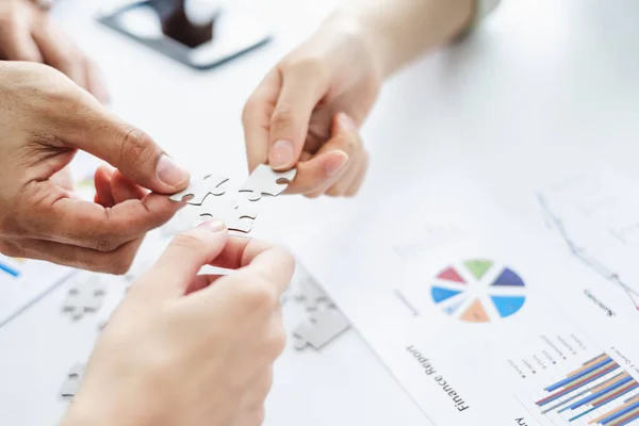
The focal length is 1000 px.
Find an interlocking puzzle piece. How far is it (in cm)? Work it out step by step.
Pixel: (201, 190)
Edge pixels: (173, 200), (228, 179)
Span in pixels = sqrt((228 - 173)^2 + (200 - 179)^2) = 59 px
Physical span: about 2.8 cm
Distance = focal length * physical span / span in pixels = 1000 * 2.8 / 59 = 47.5 cm
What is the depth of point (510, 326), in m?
0.475
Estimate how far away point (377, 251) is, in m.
0.521
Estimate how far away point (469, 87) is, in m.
0.637
